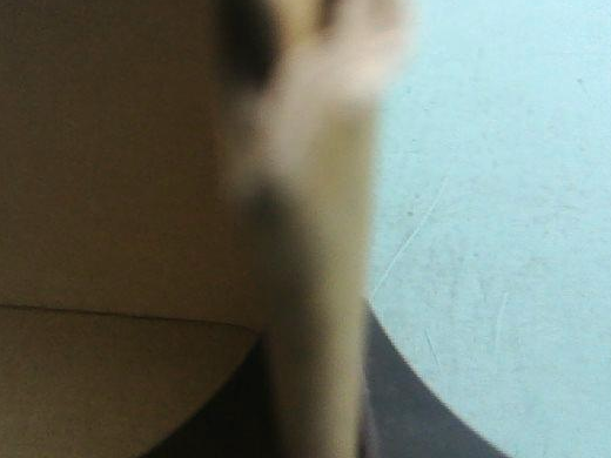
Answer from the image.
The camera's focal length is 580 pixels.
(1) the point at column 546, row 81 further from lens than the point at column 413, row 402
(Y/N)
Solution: Y.
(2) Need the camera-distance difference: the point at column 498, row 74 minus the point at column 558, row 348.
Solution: 6.3 centimetres.
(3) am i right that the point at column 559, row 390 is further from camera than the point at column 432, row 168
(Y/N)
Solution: N.
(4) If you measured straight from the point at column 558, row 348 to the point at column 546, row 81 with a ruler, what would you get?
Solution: 13.0 centimetres.
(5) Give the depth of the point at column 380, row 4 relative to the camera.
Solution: 29.5 centimetres.
